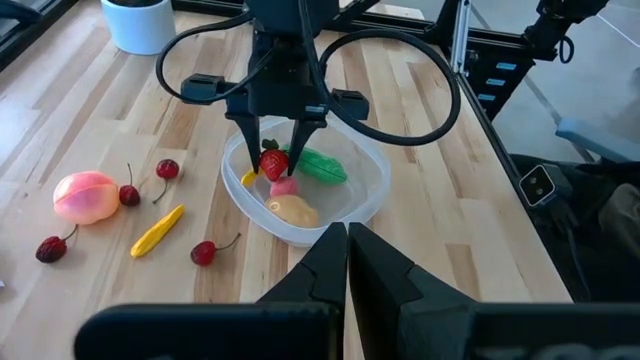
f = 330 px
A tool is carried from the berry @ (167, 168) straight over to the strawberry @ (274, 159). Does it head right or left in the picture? right
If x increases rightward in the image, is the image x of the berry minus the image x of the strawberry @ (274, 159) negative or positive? negative
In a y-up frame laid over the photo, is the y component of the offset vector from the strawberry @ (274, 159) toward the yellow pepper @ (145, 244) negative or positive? negative
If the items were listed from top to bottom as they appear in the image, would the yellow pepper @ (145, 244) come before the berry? no
